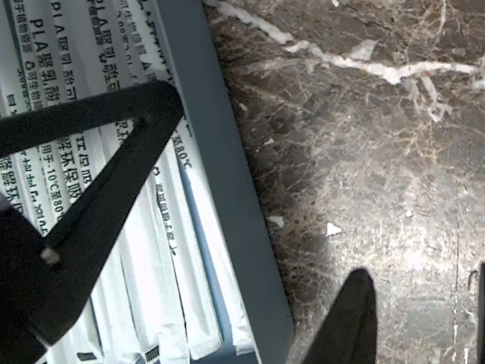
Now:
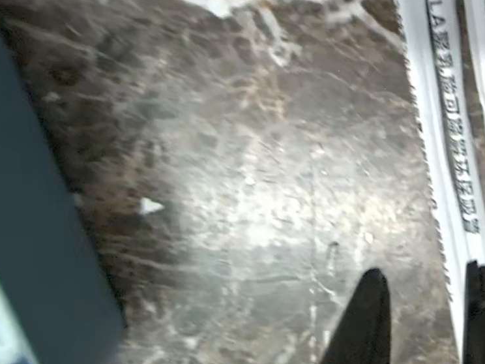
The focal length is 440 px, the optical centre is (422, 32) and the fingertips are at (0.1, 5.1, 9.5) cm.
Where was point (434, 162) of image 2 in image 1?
out of view
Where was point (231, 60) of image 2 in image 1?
[399, 117]
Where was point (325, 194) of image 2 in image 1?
[468, 228]
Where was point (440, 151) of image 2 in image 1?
out of view
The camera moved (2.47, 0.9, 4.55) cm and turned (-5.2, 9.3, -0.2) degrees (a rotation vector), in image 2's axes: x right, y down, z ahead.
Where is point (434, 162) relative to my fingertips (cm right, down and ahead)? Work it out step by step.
In image 1: out of view, so can't triangulate
Depth by eye ≈ 16.5 cm
Right of the camera ≈ 0.5 cm
Down from the camera ≈ 4.5 cm
From the fingertips = (right, down, depth) - fingertips = (0.5, 4.5, 16.5) - (0.1, 5.1, 9.5) = (0.4, -0.6, 7.0) cm
Between the fingers? no
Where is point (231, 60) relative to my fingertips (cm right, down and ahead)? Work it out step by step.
In image 1: (399, 117)
Lens distortion: small
Corrected for the turn = (399, 117) rotated by (5.2, -9.3, 0.2) degrees = (327, 77)
Parallax in x = 327 - 231 = 96 px
Pixels from centre = 327 - 422 = -95 px
Depth = (focal length * move right - pixels from centre * move ahead) / parallax = (440 * 2.47 - (-95) * 4.55) / 96 = (1086.8 - (-432.25)) / 96 = 1519.05 / 96 = 15.8 cm
Right of the camera = (x - centre x) * depth / focal length = (231 - 422) * 15.8 / 440 = -6.9 cm
Down from the camera = (y - centre y) * depth / focal length = (60 - 32) * 15.8 / 440 = 1.0 cm
From the fingertips = (right, down, depth) - fingertips = (-6.9, 1.0, 15.8) - (0.1, 5.1, 9.5) = (-7.0, -4.1, 6.3) cm
Between the fingers? no
